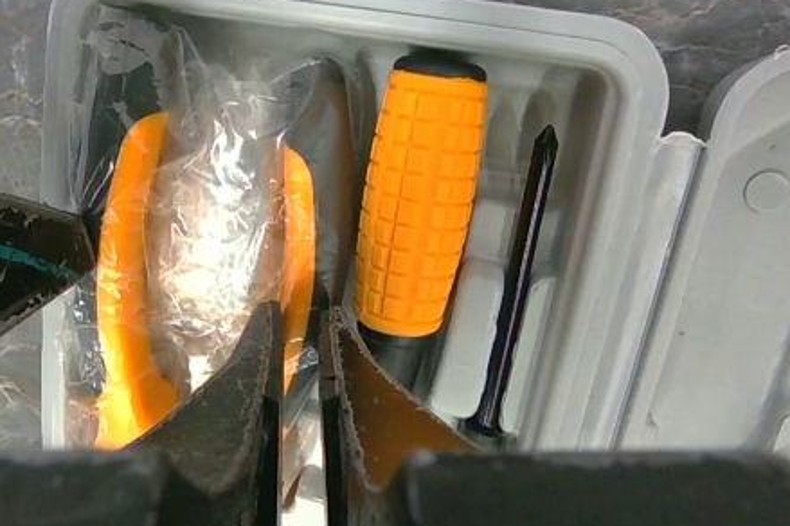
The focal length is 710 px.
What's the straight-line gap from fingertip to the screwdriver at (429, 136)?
4.7 centimeters
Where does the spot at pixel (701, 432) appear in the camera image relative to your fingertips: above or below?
below
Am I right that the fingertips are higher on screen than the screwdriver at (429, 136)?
no
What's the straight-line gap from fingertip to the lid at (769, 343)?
10.2 centimeters
